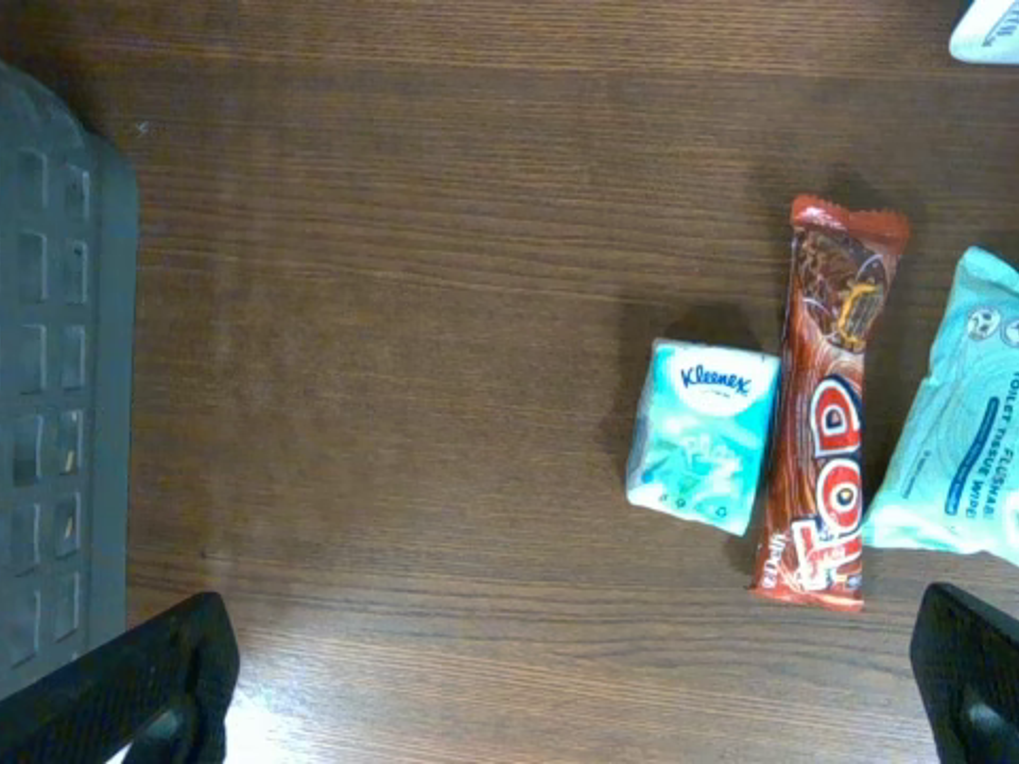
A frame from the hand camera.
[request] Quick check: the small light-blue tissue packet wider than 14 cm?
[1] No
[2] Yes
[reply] 1
